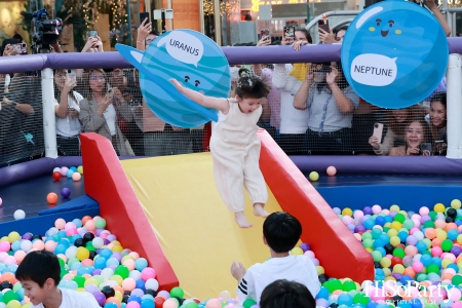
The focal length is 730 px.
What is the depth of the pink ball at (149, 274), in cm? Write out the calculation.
Endpoints: (141, 274), (156, 274)
True size ≈ 9.8 cm
Size in the image = 156 − 141 = 15 px
Depth = focal length × true size ÷ size in the image = 730 × 9.8 ÷ 15 = 476.9 cm
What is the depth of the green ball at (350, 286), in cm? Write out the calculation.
Endpoints: (341, 286), (356, 286)
True size ≈ 9.0 cm
Size in the image = 356 − 341 = 15 px
Depth = focal length × true size ÷ size in the image = 730 × 9.0 ÷ 15 = 438.0 cm
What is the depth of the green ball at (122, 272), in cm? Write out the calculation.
Endpoints: (115, 268), (129, 275)
True size ≈ 10.2 cm
Size in the image = √((129 − 115)² + (275 − 268)²) = 16 px
Depth = focal length × true size ÷ size in the image = 730 × 10.2 ÷ 16 = 465.4 cm
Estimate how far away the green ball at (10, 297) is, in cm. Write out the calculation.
Endpoints: (2, 300), (17, 295)
True size ≈ 9.8 cm
Size in the image = √((17 − 2)² + (300 − 295)²) = 16 px
Depth = focal length × true size ÷ size in the image = 730 × 9.8 ÷ 16 = 447.1 cm
